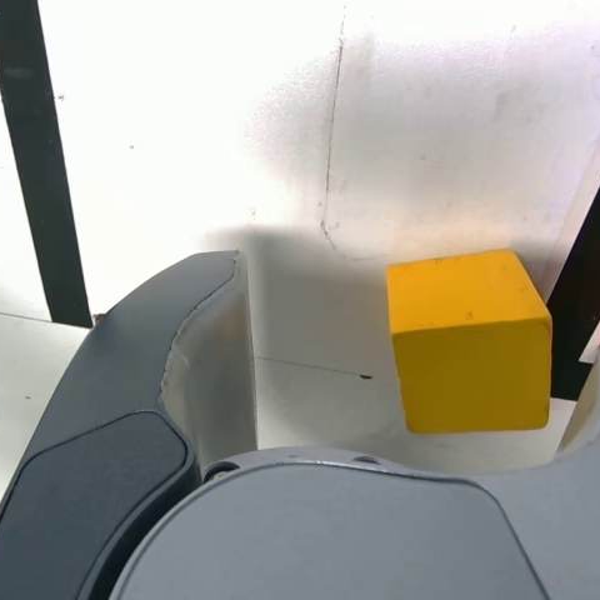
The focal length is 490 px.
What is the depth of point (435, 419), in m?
0.15
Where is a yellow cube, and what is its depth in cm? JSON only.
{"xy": [469, 339], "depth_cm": 13.2}
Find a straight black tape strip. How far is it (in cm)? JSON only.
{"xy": [33, 163], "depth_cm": 17.5}
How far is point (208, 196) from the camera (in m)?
0.17
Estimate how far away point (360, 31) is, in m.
0.13
